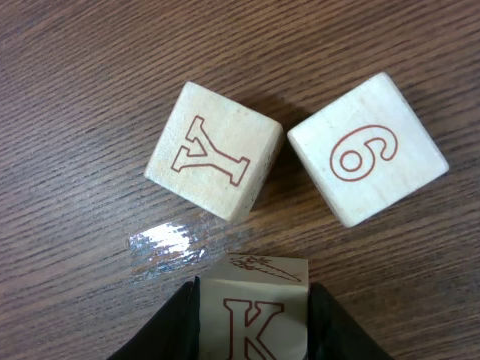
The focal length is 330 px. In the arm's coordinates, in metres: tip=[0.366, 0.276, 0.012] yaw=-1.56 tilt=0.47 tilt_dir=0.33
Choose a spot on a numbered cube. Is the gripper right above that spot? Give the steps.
Numbered cube: at (364, 146)
Going straight down, the gripper lands at: (253, 298)
Gap right in the image ≈ 0.030 m
Gap up in the image ≈ 0.043 m
Image right, in the arm's axes = (cos(yaw), sin(yaw)) = (cos(-1.56), sin(-1.56)) = (0.011, -1.000)
Image up, in the arm's axes = (-sin(yaw), cos(yaw)) = (1.000, 0.011)
Move = gap right × image right + gap up × image up = 0.030 × (0.011, -1.000) + 0.043 × (1.000, 0.011) = (0.043, -0.030) m
New position = tip + move = (0.366, 0.276) + (0.043, -0.030) = (0.409, 0.246) m
Distance to move = √(0.043² + (-0.030)²) = 0.052 m
Lined up (within 0.02 m)? 0.052 ≥ 0.02, so no
